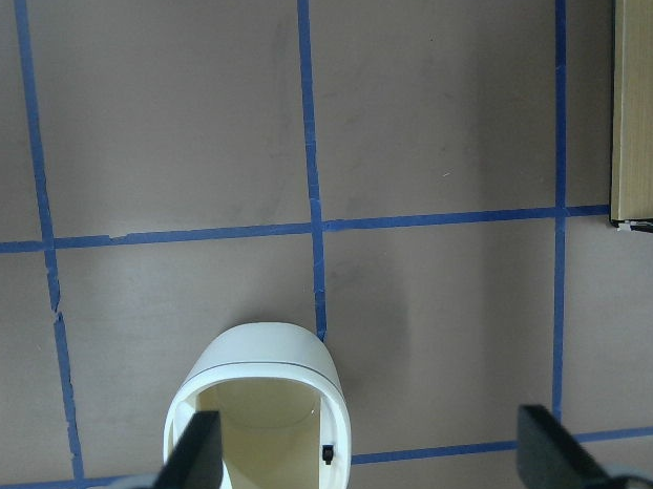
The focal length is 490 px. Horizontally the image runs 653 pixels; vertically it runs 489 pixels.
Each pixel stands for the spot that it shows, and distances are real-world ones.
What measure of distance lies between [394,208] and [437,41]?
0.155 meters

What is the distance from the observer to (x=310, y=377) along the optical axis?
33.8cm

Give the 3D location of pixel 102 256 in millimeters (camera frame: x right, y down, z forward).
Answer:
(-205, 11, 447)

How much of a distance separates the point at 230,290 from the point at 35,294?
0.582 feet

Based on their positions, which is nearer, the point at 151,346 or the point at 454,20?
the point at 454,20

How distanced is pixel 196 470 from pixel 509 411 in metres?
0.448

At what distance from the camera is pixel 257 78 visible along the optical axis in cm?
43.0

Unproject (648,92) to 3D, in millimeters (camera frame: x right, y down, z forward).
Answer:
(295, -139, 437)

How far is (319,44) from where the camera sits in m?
0.428

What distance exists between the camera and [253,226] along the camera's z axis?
45.0cm

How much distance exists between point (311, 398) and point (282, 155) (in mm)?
232

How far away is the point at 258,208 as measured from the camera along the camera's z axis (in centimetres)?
44.8

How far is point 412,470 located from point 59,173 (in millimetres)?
443

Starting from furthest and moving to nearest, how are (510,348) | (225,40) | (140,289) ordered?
(510,348), (140,289), (225,40)

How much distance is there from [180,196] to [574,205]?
0.373 m

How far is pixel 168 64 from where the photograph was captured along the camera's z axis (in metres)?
0.424

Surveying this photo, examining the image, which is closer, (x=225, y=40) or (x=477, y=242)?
(x=225, y=40)

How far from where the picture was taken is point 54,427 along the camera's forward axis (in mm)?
469

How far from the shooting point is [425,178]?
452 mm

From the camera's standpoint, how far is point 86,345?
0.459 metres

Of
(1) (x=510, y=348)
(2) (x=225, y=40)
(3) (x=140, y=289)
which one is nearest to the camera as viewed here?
(2) (x=225, y=40)

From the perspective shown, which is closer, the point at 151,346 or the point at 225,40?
the point at 225,40

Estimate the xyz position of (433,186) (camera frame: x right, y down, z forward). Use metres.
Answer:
(0.100, -0.055, 0.453)
